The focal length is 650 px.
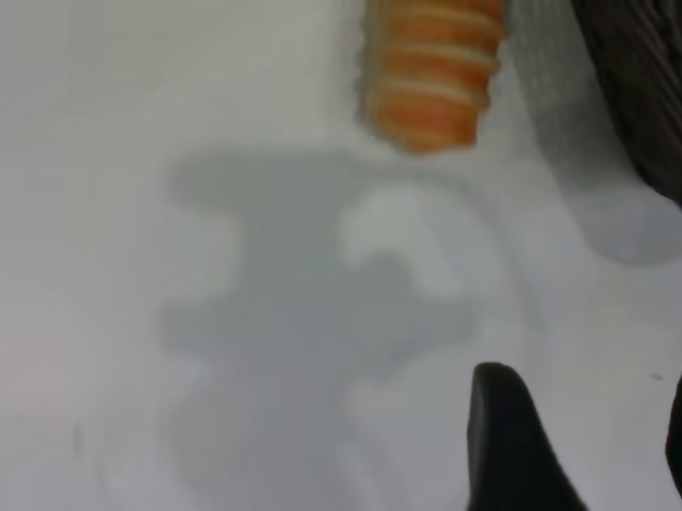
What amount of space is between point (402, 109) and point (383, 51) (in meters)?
0.03

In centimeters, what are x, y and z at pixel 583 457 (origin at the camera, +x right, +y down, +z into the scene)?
(12.7, 10.5, 35.7)

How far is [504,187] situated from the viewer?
33.9 cm

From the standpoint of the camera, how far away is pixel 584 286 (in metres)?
0.35

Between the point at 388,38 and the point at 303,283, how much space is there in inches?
4.95

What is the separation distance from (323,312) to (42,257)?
5.56 inches

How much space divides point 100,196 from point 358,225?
12.8 cm

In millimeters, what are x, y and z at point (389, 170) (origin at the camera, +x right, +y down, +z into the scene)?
(21, -48, 334)

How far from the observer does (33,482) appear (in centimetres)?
33.4

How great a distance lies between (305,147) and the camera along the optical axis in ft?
1.08

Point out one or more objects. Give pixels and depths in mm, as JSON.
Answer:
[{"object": "basket", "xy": [639, 86], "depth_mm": 274}, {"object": "bread", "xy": [431, 75], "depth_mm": 290}]

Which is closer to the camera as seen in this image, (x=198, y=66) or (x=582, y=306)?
(x=198, y=66)

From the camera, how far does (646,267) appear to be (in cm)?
34.9

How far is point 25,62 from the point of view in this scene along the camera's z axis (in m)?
0.32

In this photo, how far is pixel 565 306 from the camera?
348 mm

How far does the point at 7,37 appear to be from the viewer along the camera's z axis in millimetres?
314

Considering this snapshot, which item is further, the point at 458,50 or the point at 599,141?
the point at 599,141
